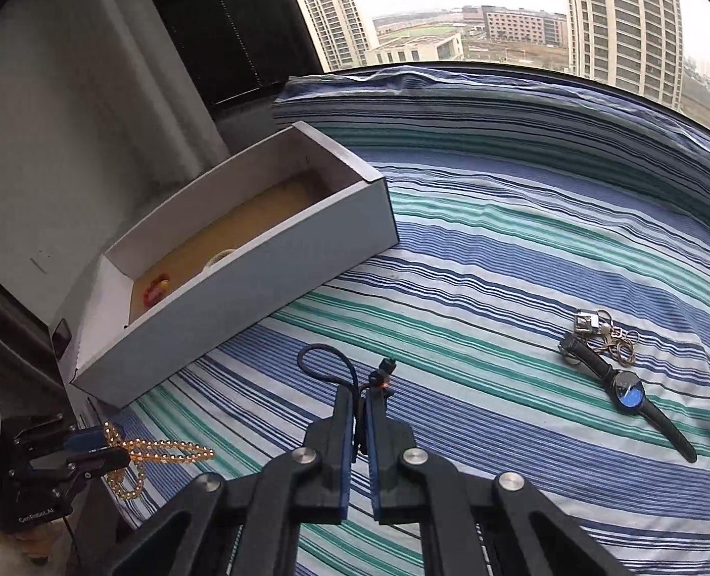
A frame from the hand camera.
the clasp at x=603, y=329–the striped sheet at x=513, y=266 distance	12.2 cm
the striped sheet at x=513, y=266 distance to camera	30.7 cm
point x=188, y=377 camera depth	33.2 cm
